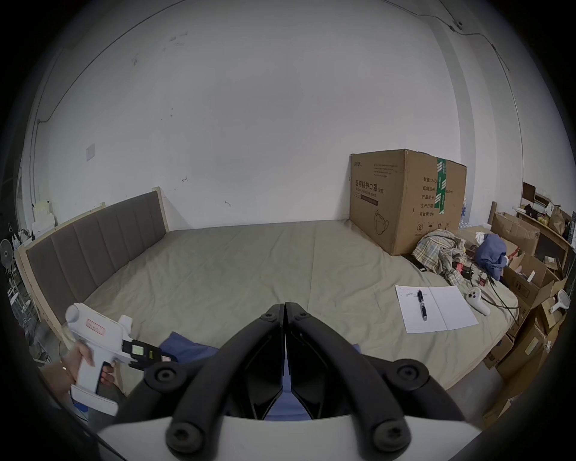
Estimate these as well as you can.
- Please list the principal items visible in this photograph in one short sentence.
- The photograph shows a bed with a headboard, a large brown box, a checked cloth, white paper with a pen, a blue cloth, a hand holding a white device, and a black gripper.
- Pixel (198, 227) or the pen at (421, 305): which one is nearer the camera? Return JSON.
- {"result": "pen at (421, 305)"}
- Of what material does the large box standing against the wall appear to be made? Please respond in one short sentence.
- The large box appears to be made of cardboard.
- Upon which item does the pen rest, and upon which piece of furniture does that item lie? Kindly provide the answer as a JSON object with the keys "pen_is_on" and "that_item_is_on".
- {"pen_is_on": "white paper", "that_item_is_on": "bed"}
